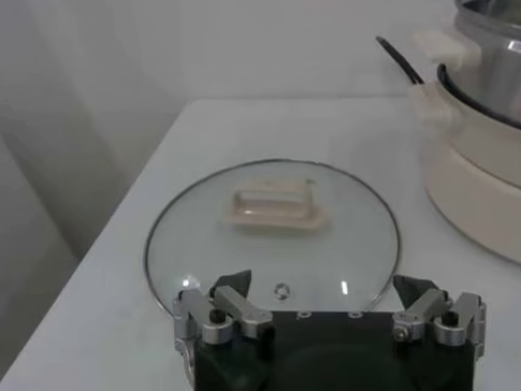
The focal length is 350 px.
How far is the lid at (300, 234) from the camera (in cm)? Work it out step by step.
Actual size ≈ 28.6 cm
Edges: (148, 238), (399, 233)
Size in pixels = √((399 - 148)² + (238 - 233)²) = 251 px
Distance from the camera = focal length × actual size / size in pixels = 350 × 28.6 / 251 = 39.9 cm
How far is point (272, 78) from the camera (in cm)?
66.2
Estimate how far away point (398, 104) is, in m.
0.655
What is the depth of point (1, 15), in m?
0.598
